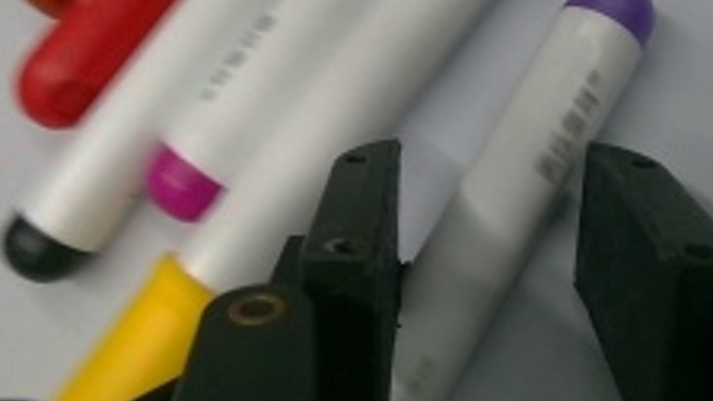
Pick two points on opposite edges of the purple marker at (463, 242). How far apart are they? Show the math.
Real span ≈ 1.5 cm
Endpoints: (433, 225), (516, 273)
Apparent span = √((516 - 433)² + (273 - 225)²) = 96 px
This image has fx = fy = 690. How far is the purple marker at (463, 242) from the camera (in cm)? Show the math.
Depth = focal length · real span / apparent span = 690 · 1.5 / 96 = 10.8 cm
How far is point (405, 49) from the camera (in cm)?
11.5
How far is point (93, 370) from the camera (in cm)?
10.7
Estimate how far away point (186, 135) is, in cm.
11.6
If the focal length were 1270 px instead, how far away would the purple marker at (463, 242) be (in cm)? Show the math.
Depth = focal length · real span / apparent span = 1270 · 1.5 / 96 = 19.8 cm
